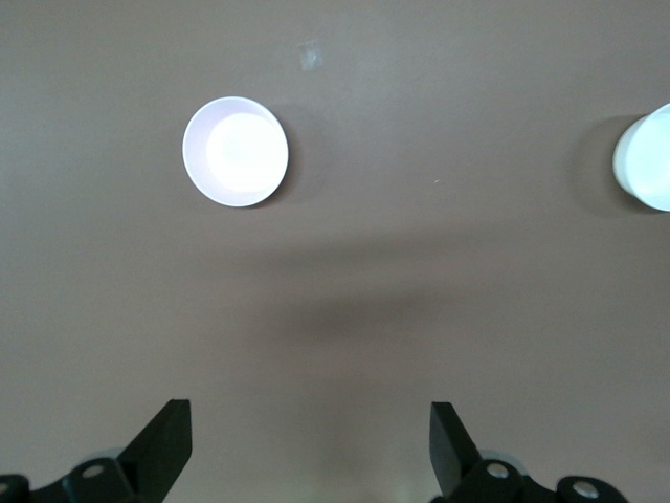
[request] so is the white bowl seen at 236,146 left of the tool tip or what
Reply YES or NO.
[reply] YES
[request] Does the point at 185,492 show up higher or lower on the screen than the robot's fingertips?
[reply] lower
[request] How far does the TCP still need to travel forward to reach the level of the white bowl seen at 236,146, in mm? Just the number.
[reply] 341
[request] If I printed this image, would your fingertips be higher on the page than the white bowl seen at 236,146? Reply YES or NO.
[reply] NO
